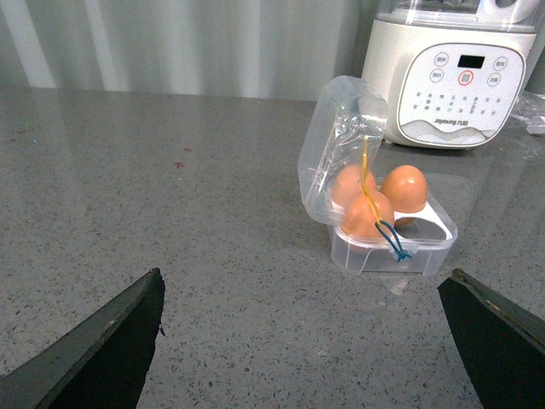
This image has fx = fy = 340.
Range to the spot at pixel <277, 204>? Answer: About 36.2 centimetres from the camera.
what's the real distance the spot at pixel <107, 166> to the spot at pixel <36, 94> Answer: Close to 43.8 centimetres.
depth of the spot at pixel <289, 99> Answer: About 72.9 centimetres.
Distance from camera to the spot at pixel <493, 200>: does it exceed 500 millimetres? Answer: No.
